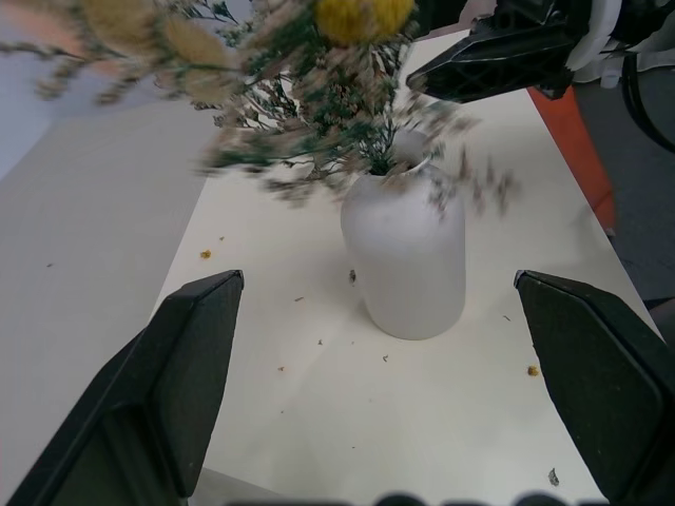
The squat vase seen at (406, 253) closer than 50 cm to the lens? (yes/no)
Yes
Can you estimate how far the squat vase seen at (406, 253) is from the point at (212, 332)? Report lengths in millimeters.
173 mm
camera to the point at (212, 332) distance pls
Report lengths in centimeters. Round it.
8 cm
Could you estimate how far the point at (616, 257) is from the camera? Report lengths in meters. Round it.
0.29 m
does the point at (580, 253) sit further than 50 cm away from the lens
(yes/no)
No
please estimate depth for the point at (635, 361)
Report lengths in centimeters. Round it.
6 cm
